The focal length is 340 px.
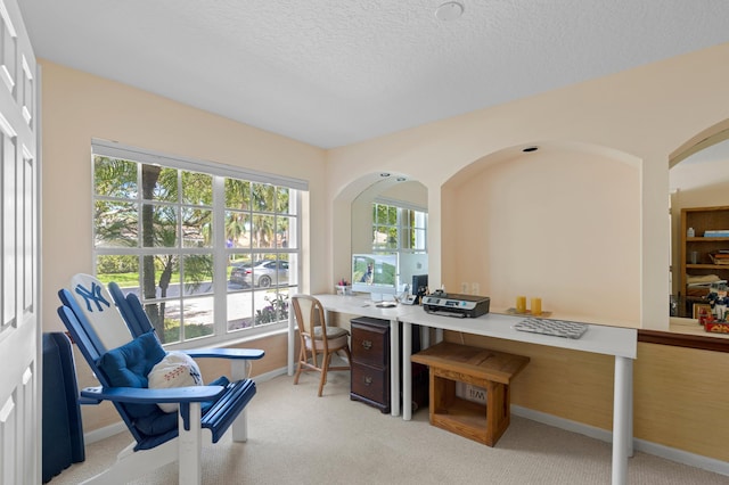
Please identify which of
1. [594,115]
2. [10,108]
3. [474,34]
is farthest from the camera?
[594,115]

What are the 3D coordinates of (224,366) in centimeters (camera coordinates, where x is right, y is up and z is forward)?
(-125, -111, 302)

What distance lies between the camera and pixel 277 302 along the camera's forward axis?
366cm

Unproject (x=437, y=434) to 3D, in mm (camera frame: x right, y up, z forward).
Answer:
(522, -1364, 2387)

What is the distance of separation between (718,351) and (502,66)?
2.12m

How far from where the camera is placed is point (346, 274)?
163 inches

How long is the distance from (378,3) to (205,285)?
2.60 m

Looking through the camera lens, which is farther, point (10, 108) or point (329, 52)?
point (329, 52)

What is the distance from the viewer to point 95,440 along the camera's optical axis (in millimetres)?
2297

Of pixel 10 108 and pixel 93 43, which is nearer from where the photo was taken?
pixel 10 108

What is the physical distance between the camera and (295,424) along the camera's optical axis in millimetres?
2506

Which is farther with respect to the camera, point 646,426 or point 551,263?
point 551,263

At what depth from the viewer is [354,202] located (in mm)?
4230

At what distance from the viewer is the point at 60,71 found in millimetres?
2188

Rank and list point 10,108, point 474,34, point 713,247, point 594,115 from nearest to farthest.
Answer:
point 10,108 → point 474,34 → point 594,115 → point 713,247

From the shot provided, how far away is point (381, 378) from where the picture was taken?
270cm

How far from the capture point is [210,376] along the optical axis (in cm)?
292

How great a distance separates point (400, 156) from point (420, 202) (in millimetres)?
1710

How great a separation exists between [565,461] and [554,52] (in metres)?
2.50

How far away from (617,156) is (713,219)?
49.7 inches

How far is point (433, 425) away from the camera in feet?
8.18

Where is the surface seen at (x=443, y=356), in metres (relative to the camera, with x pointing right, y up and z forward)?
(0.61, -0.88, 2.57)

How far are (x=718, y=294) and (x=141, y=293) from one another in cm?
409
